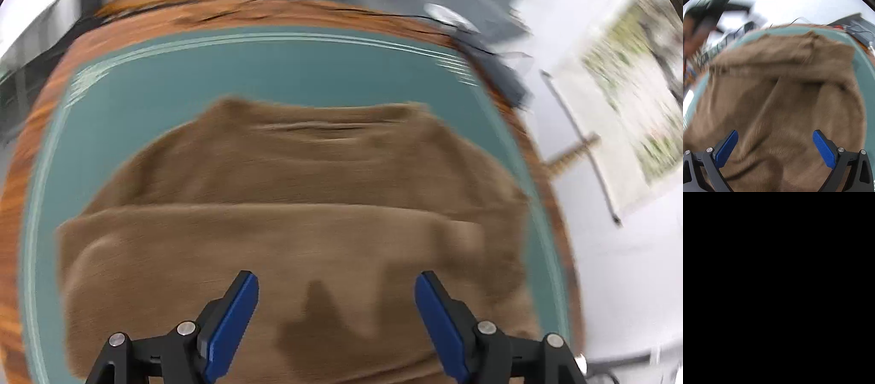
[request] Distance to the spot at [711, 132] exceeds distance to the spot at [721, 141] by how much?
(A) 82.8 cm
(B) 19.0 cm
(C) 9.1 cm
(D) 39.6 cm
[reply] C
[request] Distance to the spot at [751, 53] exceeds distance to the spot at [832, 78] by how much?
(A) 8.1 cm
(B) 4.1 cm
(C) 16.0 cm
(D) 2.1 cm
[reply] A
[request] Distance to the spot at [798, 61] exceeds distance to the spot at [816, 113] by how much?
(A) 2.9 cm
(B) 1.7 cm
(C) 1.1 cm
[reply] A
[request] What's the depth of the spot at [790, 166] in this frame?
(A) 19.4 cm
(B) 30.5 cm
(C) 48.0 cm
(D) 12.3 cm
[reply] D
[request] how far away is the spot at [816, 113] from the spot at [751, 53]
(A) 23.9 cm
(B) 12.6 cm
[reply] A
